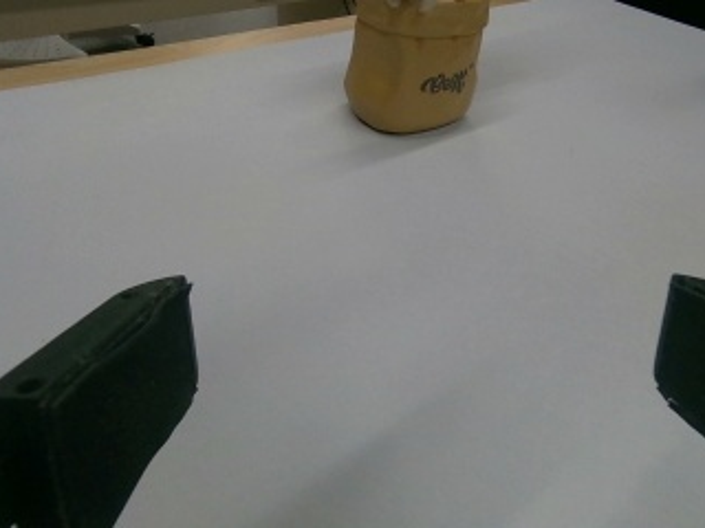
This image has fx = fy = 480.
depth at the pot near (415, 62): 27.0cm
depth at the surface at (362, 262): 21.6cm
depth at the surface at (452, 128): 31.3cm
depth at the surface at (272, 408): 16.3cm
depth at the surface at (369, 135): 30.2cm
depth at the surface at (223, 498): 14.1cm
